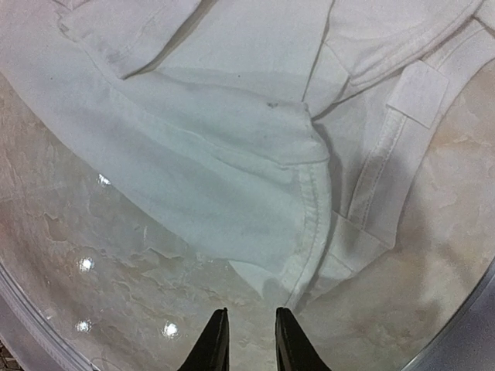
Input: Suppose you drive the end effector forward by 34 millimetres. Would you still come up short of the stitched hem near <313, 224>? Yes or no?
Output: yes
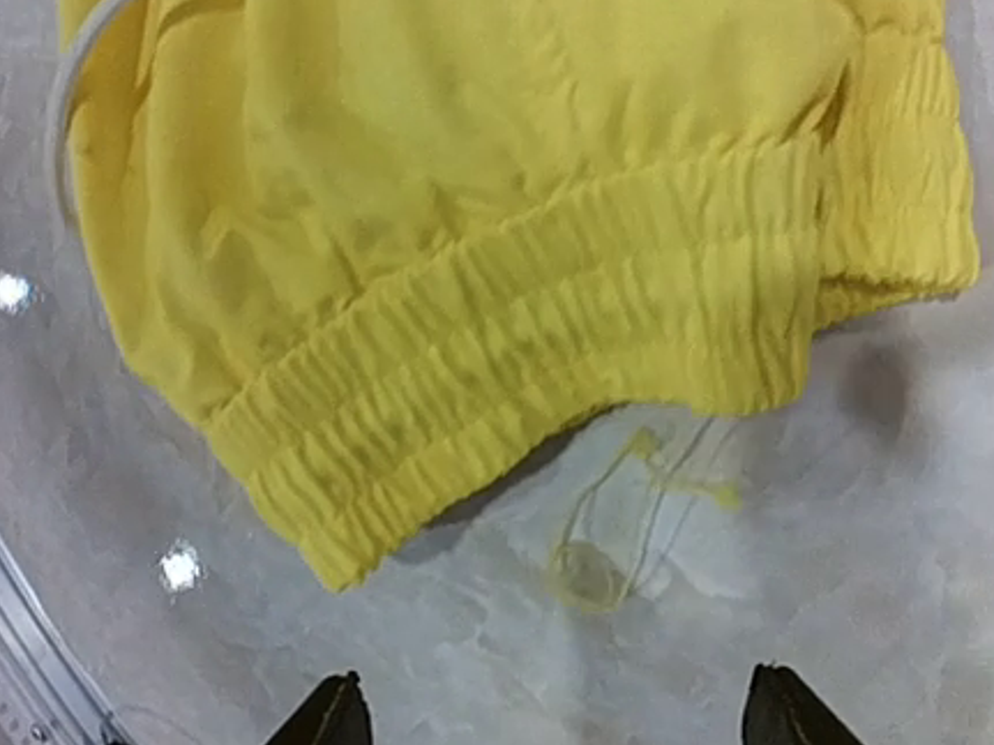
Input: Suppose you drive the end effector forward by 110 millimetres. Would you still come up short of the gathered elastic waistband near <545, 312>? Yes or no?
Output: no
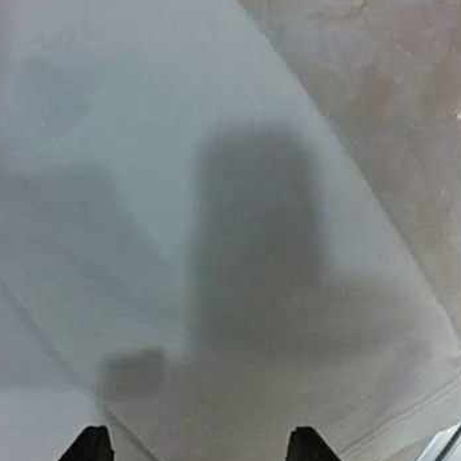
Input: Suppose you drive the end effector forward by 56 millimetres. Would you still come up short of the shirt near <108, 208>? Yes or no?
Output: yes
